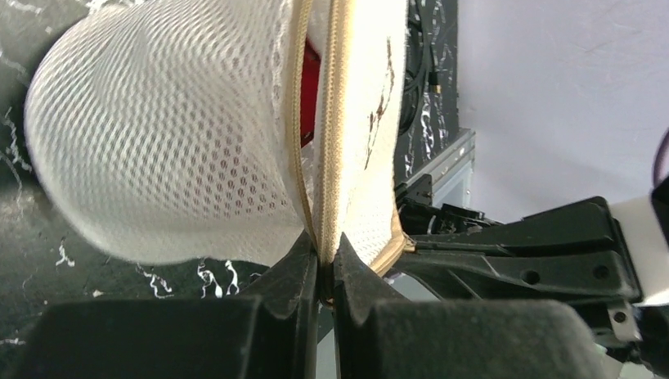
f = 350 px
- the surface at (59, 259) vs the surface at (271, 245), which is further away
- Comparing how far the surface at (59, 259) and the surface at (271, 245) are from the camera, the farther is the surface at (59, 259).
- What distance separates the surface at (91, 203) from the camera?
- The range from the camera to the surface at (91, 203) is 193 millimetres.
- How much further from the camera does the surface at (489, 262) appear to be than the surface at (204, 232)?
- Along the viewing axis, the surface at (489, 262) lies beyond the surface at (204, 232) by 28 millimetres.
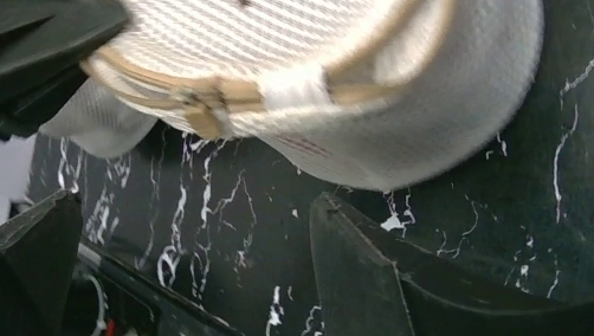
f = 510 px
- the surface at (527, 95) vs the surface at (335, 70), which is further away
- Comparing how far the surface at (527, 95) and the surface at (335, 70) are from the camera, the farther is the surface at (527, 95).
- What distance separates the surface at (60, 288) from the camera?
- The range from the camera to the surface at (60, 288) is 122 millimetres.
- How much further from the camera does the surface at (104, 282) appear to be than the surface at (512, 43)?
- Along the viewing axis, the surface at (104, 282) lies beyond the surface at (512, 43) by 272 millimetres.
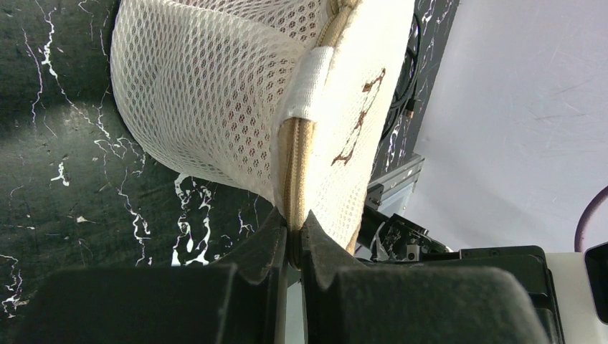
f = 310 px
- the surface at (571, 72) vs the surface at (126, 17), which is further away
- Comparing how far the surface at (571, 72) and the surface at (126, 17) are from the camera, the farther is the surface at (571, 72).
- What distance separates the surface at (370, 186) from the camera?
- The range from the camera to the surface at (370, 186) is 558 millimetres.
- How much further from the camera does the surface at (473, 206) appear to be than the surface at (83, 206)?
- Along the viewing axis, the surface at (473, 206) lies beyond the surface at (83, 206) by 447 millimetres.
